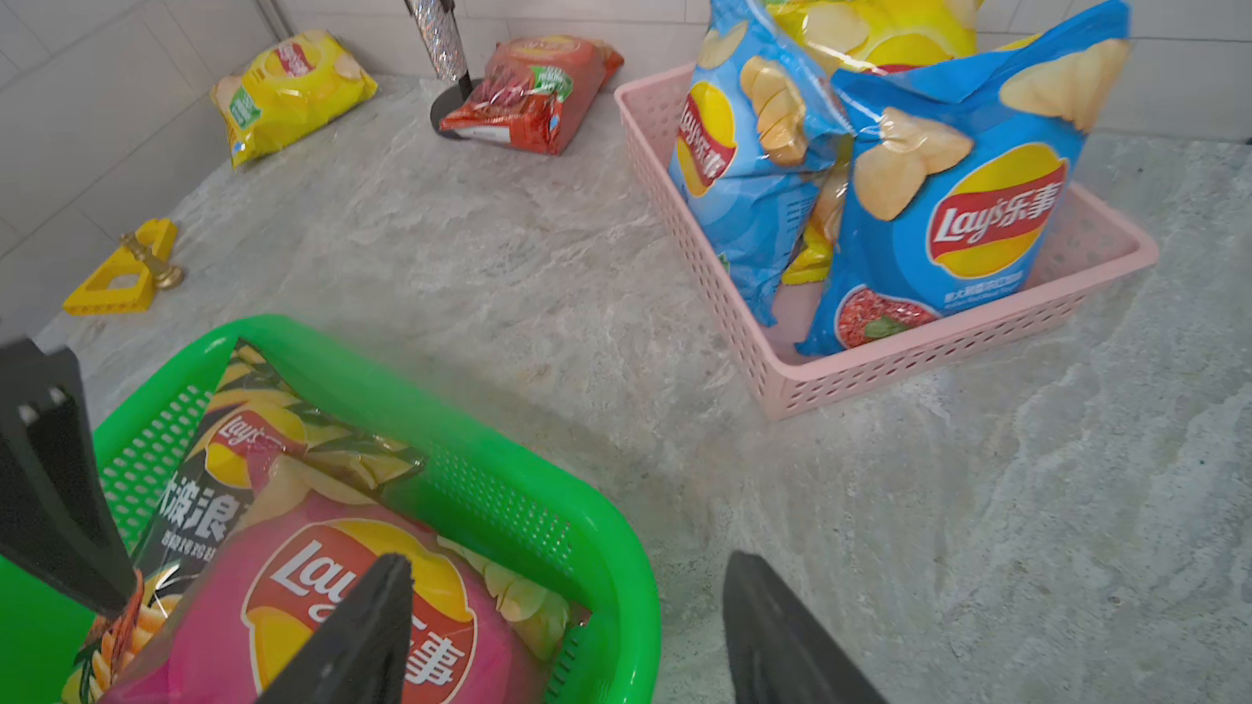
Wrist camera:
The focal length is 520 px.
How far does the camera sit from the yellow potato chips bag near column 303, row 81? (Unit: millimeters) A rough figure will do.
702 mm
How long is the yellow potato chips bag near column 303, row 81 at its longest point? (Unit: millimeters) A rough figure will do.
185 mm
